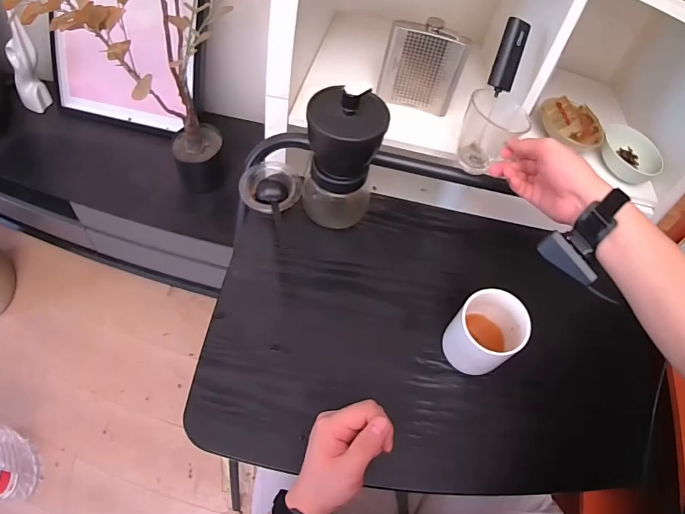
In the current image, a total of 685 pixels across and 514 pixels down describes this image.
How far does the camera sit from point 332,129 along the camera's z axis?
0.458m

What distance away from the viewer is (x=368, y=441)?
36.0 cm

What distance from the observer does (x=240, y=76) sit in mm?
917

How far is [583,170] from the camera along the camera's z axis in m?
0.390

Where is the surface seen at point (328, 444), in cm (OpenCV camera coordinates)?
(-1.8, 16.9, 37.3)

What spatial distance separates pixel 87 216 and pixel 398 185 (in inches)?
31.80

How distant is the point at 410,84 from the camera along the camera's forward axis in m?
0.661

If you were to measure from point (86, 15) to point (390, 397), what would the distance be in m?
0.761

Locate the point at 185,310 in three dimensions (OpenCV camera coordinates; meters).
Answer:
(-0.437, 0.159, 1.171)

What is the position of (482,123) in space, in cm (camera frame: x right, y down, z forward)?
(17.7, -16.8, 52.3)

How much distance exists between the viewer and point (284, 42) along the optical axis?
0.546m

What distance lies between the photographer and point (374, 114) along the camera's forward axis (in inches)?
18.21

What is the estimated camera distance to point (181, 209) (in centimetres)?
95.8

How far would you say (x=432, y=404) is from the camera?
490mm
